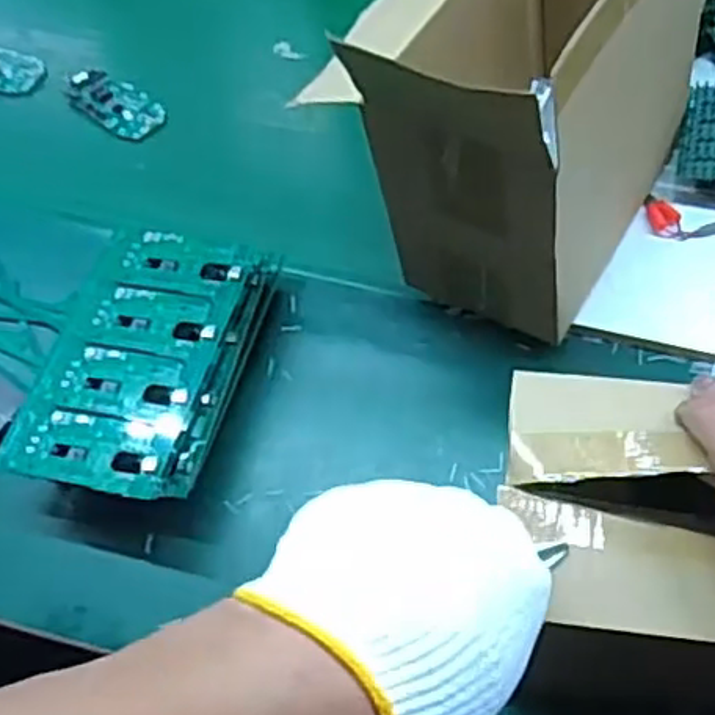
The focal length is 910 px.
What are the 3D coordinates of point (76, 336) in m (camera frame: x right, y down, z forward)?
(-0.176, -0.011, 0.649)

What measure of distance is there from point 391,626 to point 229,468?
0.351 meters

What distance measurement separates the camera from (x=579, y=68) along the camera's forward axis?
0.461 metres

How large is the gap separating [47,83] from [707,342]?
0.613 meters

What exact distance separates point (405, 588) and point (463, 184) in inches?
11.67

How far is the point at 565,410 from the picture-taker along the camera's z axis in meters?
0.424

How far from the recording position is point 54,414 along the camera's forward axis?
0.617 meters

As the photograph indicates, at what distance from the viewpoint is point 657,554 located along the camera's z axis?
1.314 feet

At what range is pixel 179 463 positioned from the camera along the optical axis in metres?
0.598

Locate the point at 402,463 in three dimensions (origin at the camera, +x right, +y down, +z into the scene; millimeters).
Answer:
(32, 73, 622)

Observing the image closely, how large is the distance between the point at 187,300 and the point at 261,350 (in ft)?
0.199

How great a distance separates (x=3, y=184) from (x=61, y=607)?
36.8cm

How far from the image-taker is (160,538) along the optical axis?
0.617 m

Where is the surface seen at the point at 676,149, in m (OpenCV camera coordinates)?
(0.245, -0.160, 0.680)

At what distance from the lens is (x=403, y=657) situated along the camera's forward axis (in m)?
0.291

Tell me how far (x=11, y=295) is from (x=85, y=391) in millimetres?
162

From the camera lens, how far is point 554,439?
1.362 feet

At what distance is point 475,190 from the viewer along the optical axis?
0.541 m
